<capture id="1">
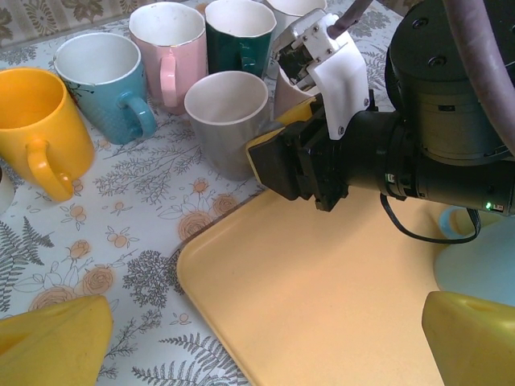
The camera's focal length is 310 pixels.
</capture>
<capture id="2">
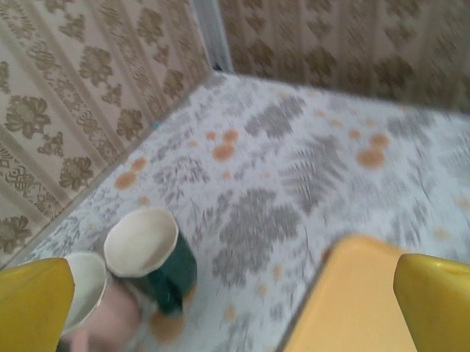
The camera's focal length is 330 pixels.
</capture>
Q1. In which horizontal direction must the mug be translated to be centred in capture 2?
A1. Right.

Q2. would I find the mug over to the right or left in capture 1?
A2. Left.

